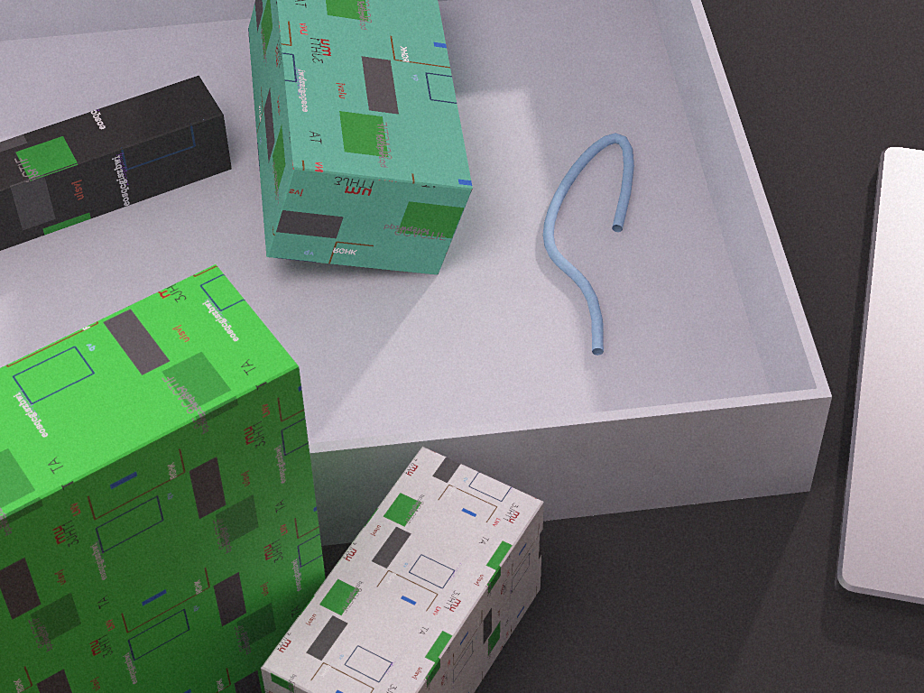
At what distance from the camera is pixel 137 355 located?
2.226 ft

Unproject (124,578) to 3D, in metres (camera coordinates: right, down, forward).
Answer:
(-0.129, 0.089, 0.699)

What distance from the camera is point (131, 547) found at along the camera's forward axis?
688mm

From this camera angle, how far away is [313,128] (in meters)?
0.936

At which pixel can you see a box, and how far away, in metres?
(357, 133), 0.944 metres

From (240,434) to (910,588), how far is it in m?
0.345

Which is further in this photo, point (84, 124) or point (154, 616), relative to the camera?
point (84, 124)

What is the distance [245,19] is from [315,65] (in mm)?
175

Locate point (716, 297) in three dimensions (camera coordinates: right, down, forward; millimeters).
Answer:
(137, -26, 976)

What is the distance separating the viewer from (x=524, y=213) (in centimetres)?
101.7

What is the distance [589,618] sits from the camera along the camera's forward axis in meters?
0.852

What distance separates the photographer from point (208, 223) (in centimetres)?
101.5

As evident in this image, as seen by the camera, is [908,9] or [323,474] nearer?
[323,474]

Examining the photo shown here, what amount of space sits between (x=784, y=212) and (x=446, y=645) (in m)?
0.379

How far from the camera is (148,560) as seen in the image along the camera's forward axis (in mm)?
700

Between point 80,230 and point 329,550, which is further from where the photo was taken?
point 80,230

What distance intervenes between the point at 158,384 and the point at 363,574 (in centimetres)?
15.7

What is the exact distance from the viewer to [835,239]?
1006 millimetres
